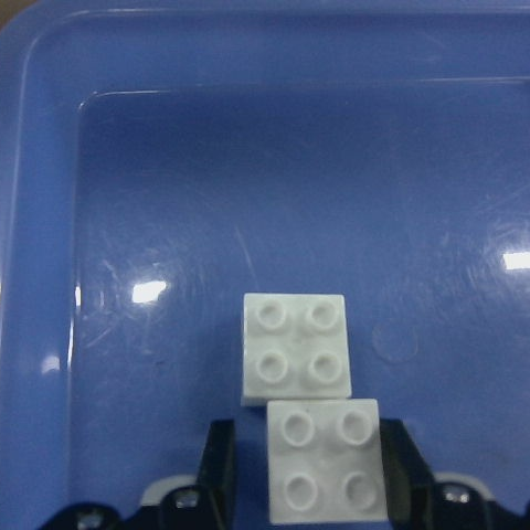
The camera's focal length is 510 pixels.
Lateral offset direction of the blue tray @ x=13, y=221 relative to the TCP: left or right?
left
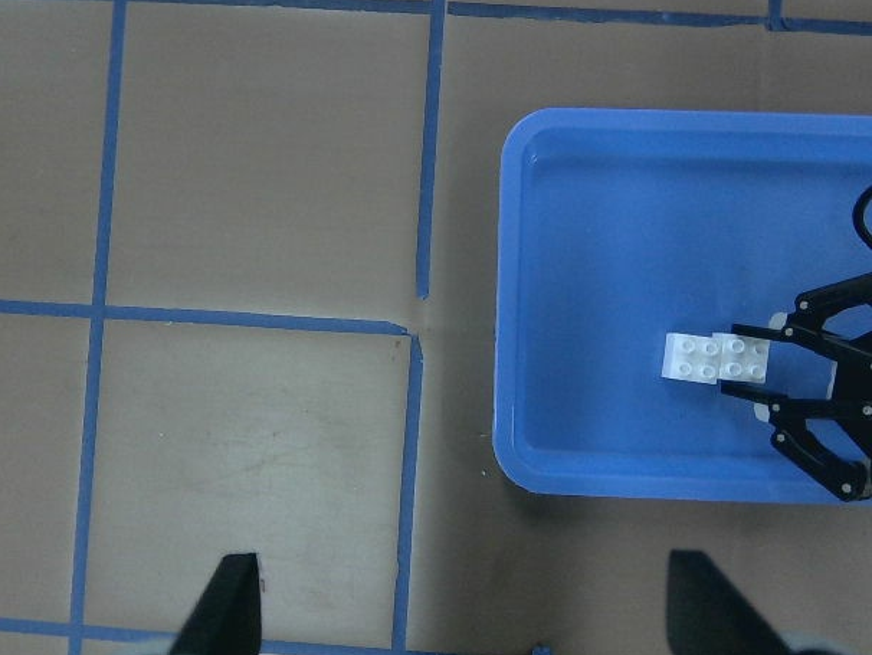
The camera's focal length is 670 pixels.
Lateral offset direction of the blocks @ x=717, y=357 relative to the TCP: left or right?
right
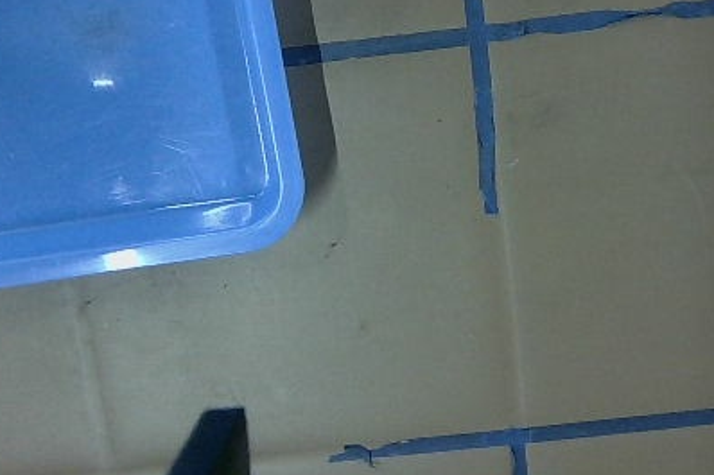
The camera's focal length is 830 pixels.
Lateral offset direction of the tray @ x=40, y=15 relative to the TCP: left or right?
left
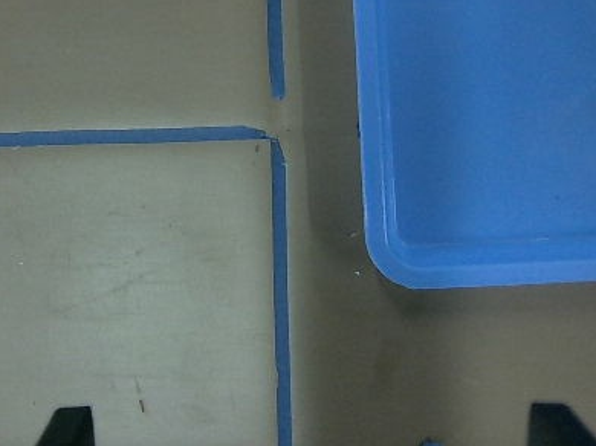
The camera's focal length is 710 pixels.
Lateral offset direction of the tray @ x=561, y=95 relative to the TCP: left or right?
right
